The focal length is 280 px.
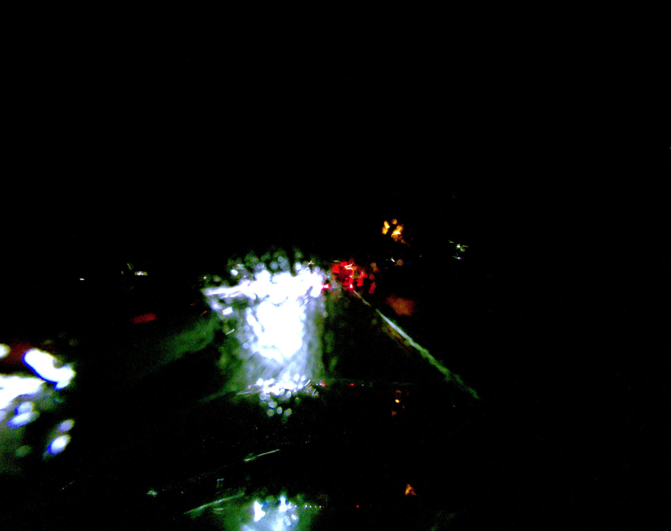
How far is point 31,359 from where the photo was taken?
223cm

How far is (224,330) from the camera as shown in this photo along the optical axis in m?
5.43

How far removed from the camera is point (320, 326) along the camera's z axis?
26.5ft

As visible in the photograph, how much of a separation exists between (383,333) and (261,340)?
122 inches

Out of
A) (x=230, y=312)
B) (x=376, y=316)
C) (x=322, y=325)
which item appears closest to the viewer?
(x=230, y=312)

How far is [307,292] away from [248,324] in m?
5.10

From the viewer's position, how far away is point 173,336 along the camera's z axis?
3.81 meters

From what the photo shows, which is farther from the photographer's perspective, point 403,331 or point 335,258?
point 335,258

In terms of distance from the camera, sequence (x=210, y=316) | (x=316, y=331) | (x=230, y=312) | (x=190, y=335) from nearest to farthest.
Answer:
(x=190, y=335) < (x=210, y=316) < (x=230, y=312) < (x=316, y=331)

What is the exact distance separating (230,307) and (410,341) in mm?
4069

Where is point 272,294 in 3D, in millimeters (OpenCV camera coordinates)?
(-4069, 1882, 17672)

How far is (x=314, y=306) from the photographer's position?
43.8 ft

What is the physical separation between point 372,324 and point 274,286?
10.7 m

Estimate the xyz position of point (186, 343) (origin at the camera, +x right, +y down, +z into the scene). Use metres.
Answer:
(-2.26, 1.17, 4.15)

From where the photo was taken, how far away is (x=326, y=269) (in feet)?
45.7

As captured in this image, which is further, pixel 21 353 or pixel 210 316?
pixel 210 316

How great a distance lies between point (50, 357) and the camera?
2.30 meters

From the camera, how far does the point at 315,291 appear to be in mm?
13793

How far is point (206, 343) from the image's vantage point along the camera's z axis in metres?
4.74

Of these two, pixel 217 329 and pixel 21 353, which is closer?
pixel 21 353

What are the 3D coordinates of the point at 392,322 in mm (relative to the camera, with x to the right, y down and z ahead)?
(1696, 1670, 8208)

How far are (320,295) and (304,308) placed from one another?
123 centimetres

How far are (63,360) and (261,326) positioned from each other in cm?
609
